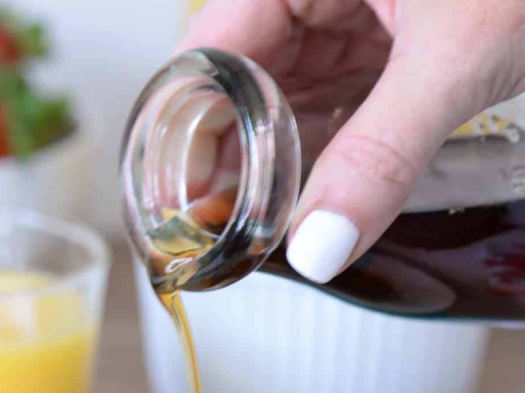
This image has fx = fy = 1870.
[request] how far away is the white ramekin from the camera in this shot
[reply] The depth is 59.0 cm.
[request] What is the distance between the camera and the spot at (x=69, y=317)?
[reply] The camera is 54.2 cm from the spot at (x=69, y=317).
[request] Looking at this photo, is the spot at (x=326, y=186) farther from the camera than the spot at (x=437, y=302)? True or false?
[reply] false
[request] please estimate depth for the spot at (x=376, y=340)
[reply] The depth is 58.8 cm.
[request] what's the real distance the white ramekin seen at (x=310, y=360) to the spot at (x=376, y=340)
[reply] They're about 2.2 cm apart.
